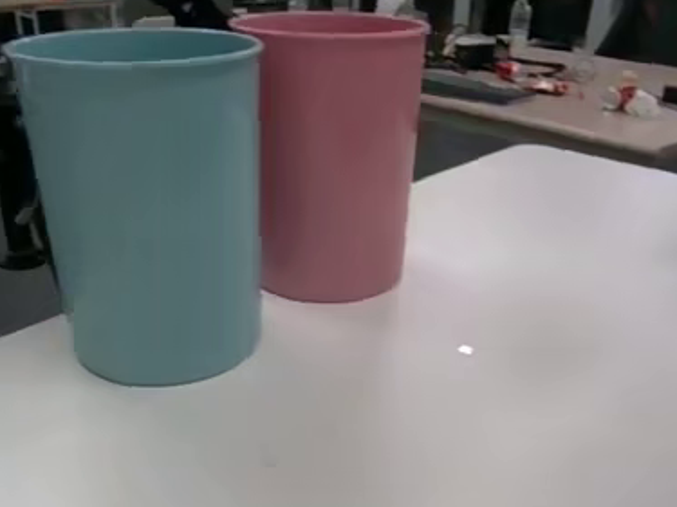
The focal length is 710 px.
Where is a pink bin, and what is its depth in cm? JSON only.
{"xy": [338, 118], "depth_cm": 54.6}
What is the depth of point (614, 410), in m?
0.497
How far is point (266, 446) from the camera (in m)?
0.456
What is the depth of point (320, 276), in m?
0.621
